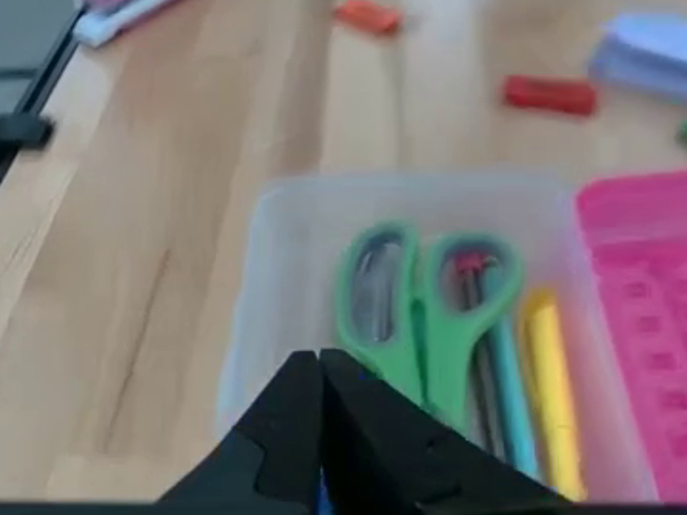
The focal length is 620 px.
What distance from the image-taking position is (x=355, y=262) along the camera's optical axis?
0.27 metres

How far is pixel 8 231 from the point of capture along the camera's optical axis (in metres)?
0.31

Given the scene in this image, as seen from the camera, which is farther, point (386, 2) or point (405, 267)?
point (386, 2)

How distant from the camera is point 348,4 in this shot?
432mm

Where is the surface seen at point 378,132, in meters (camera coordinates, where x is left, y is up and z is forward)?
(-0.018, 0.069, 0.352)

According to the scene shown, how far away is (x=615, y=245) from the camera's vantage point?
0.952 feet

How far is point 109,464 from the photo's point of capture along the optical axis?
22.8cm

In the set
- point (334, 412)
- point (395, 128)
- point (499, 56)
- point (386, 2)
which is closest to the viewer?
point (334, 412)

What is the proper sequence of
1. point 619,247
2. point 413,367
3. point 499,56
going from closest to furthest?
point 413,367 → point 619,247 → point 499,56

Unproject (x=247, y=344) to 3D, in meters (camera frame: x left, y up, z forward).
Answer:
(0.039, -0.035, 0.244)

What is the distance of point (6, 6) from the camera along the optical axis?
2118 millimetres

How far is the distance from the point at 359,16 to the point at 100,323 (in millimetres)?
273

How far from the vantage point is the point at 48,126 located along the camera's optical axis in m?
0.36

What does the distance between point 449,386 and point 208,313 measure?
110mm

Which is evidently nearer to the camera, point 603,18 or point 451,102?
point 451,102

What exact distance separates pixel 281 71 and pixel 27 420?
10.10 inches

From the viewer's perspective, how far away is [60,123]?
0.37 meters

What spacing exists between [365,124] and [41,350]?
21.0 cm

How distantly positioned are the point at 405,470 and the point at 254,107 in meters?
0.33

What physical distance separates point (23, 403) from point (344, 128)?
0.22 m

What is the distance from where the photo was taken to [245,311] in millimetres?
253

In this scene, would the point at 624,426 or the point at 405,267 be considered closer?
the point at 624,426

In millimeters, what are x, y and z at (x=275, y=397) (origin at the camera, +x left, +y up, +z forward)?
(9, -19, 83)
